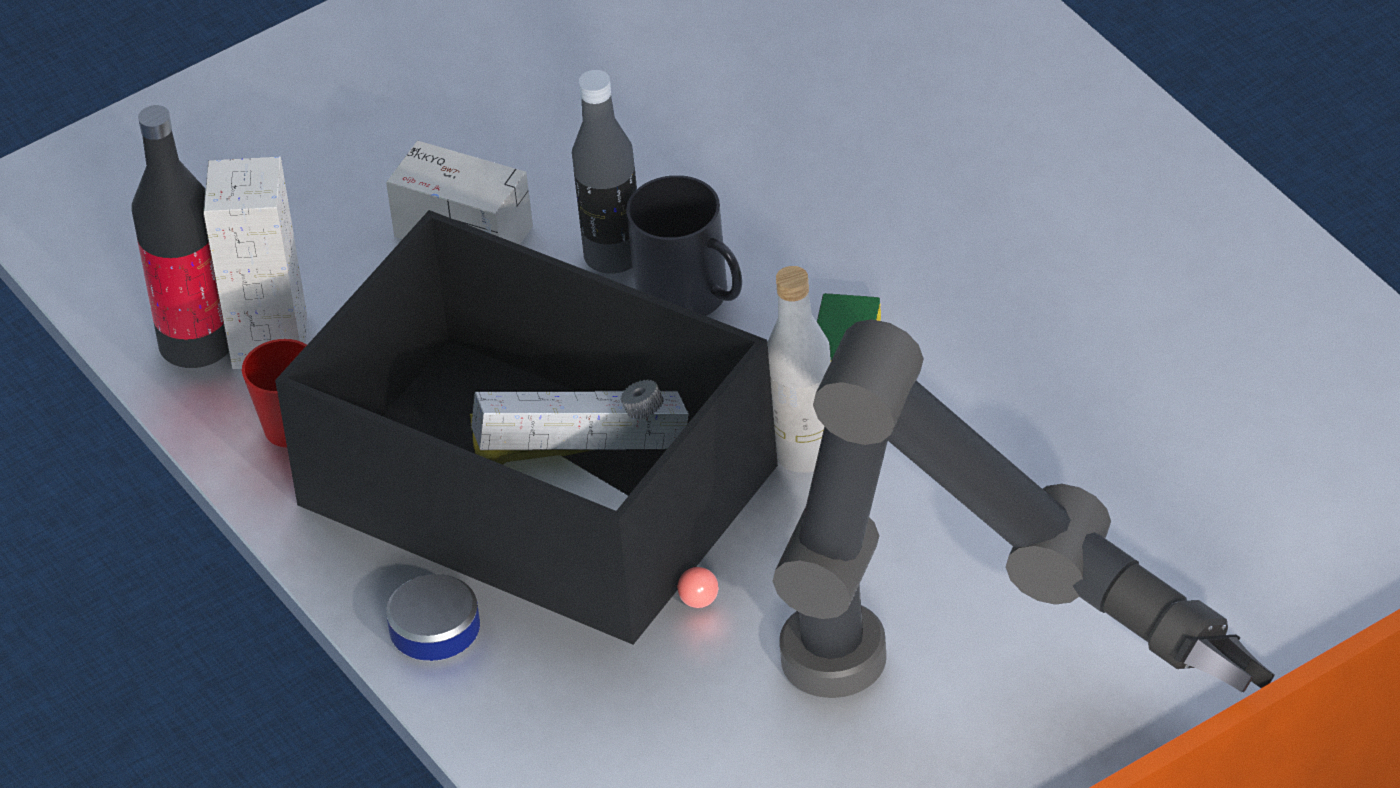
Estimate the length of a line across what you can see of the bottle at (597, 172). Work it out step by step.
Physical span ≈ 6.0 cm
Edges: (574, 175), (634, 168)
Span in the image = √((634 − 574)² + (175 − 168)²) = 60 px
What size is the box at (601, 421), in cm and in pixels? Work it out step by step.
Physical span ≈ 20.5 cm
Edges: (472, 421), (687, 421)
Span in the image = 687 − 472 = 215 px
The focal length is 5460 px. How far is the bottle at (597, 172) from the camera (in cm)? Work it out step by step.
Depth = focal length × physical span ÷ span in the image = 5460 × 6.0 ÷ 60 = 546.0 cm
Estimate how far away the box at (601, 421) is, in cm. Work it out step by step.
Depth = focal length × physical span ÷ span in the image = 5460 × 20.5 ÷ 215 = 520.6 cm
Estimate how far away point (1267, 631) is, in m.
5.016
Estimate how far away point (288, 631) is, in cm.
615.2
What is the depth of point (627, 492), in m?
5.191
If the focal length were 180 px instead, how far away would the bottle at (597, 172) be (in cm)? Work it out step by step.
Depth = focal length × physical span ÷ span in the image = 180 × 6.0 ÷ 60 = 18.0 cm
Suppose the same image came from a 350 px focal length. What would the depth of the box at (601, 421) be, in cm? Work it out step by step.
Depth = focal length × physical span ÷ span in the image = 350 × 20.5 ÷ 215 = 33.4 cm
